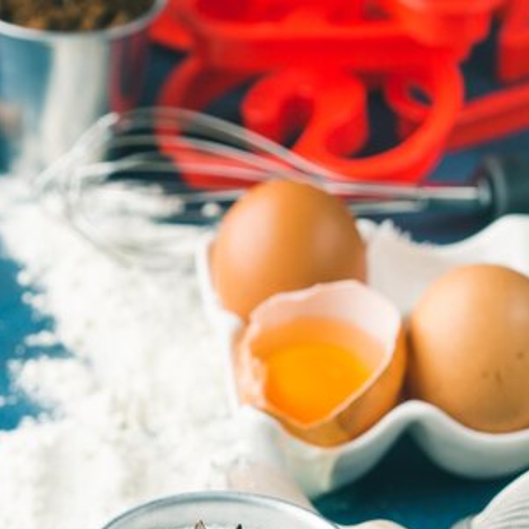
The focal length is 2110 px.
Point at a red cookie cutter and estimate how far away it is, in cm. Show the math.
Location: (325, 113)
Edge pixels: (159, 99), (448, 127)
Size in the image = √((448 - 159)² + (127 - 99)²) = 290 px
Real size ≈ 10.1 cm
Distance from the camera = focal length · real size / size in the image = 2110 · 10.1 / 290 = 73.5 cm
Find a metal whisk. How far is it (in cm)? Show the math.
Location: (194, 182)
Edge pixels: (39, 182), (480, 189)
Size in the image = √((480 - 39)² + (189 - 182)²) = 441 px
Real size ≈ 14.9 cm
Distance from the camera = focal length · real size / size in the image = 2110 · 14.9 / 441 = 71.3 cm
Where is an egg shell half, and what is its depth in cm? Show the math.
Location: (339, 311)
Edge pixels: (235, 346), (404, 364)
Size in the image = √((404 - 235)² + (364 - 346)²) = 170 px
Real size ≈ 4.8 cm
Distance from the camera = focal length · real size / size in the image = 2110 · 4.8 / 170 = 59.6 cm
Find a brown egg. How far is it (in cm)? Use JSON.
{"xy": [487, 350], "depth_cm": 58.0}
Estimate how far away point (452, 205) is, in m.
0.701
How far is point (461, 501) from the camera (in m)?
0.596
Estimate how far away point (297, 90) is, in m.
0.741
